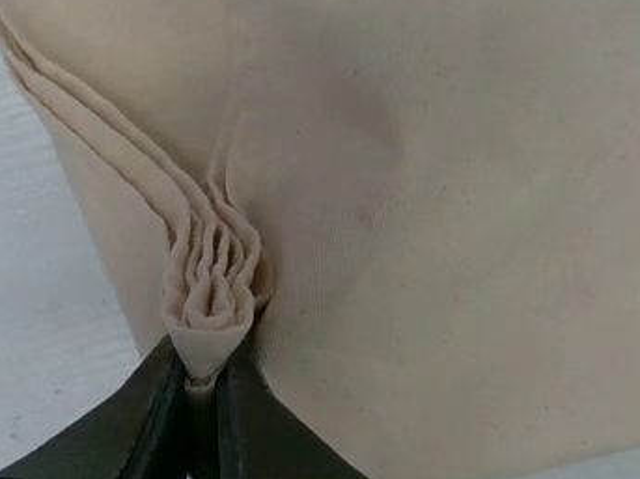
pixel <422, 38> z distance from camera (inches) = 7.9
estimated depth of pixel <439, 248> (inches) = 8.3
3D distance between pixel <439, 248> and pixel <452, 314> (inches) = 0.8
pixel <428, 239> distance to camera (inches) = 8.3
measured distance pixel <230, 62> to pixel <422, 38> (inches) = 2.0
pixel <250, 410> depth value (inches) = 3.9
